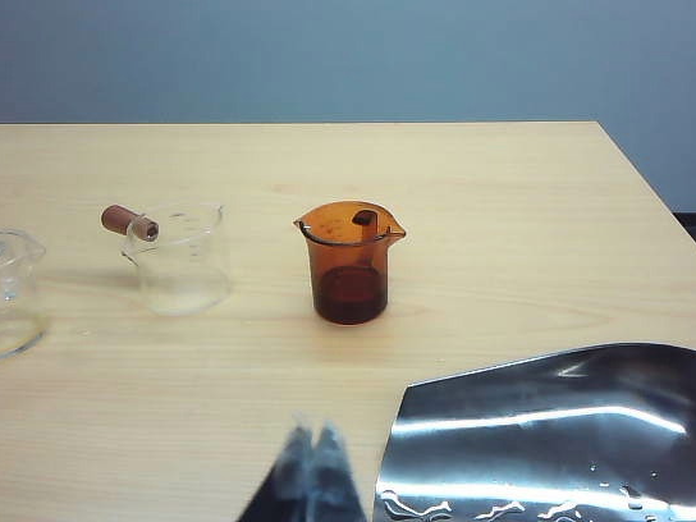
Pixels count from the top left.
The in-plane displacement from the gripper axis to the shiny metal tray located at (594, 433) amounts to 10.5 cm right and 13.6 cm down.
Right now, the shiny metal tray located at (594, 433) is 20.4 cm from the gripper tips.
